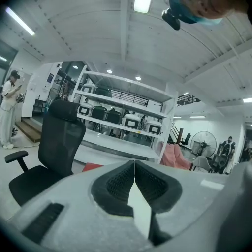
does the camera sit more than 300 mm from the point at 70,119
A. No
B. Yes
B
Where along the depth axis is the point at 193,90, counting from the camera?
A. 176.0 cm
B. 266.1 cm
A
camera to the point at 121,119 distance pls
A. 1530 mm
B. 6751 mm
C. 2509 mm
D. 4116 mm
A
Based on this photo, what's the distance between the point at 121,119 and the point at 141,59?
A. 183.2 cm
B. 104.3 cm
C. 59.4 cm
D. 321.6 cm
A
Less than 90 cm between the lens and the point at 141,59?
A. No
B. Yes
A
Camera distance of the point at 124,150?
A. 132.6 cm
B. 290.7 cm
A
